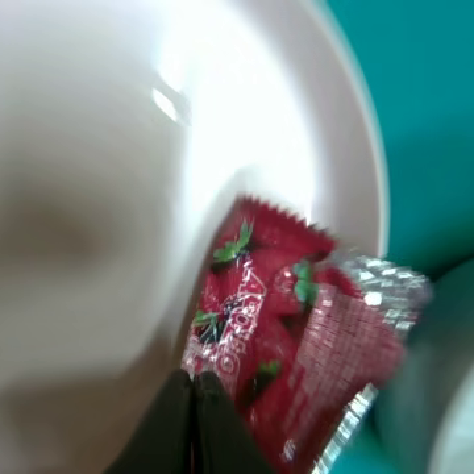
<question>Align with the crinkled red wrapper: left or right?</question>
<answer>Right.</answer>
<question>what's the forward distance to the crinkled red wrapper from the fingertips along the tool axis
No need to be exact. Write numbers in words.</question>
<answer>Nineteen millimetres.</answer>
